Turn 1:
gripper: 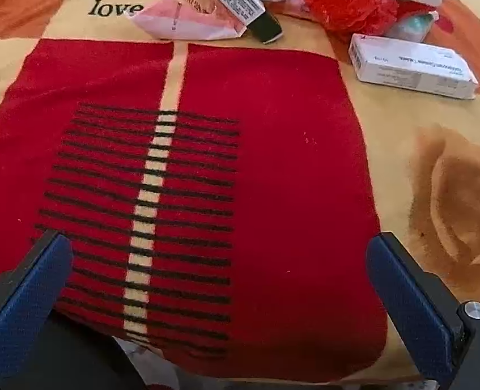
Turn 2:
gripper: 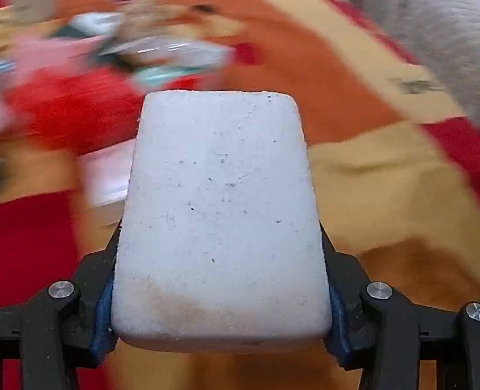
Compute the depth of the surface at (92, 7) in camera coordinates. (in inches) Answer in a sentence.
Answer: The surface at (92, 7) has a depth from the camera of 13.5 in.
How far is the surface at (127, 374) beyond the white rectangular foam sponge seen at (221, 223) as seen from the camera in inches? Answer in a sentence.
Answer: The distance from the camera to the surface at (127, 374) exceeds that to the white rectangular foam sponge seen at (221, 223) by 2.0 in.
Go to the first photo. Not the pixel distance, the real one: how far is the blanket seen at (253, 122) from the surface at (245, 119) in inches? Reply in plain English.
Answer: Straight-line distance, the blanket seen at (253, 122) to the surface at (245, 119): 0.2 in.
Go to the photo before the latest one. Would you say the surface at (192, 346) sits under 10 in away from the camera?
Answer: yes
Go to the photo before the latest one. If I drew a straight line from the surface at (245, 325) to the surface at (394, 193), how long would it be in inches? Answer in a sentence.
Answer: The segment joining the surface at (245, 325) and the surface at (394, 193) has a length of 4.7 in.
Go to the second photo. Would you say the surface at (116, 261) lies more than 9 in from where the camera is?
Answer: no
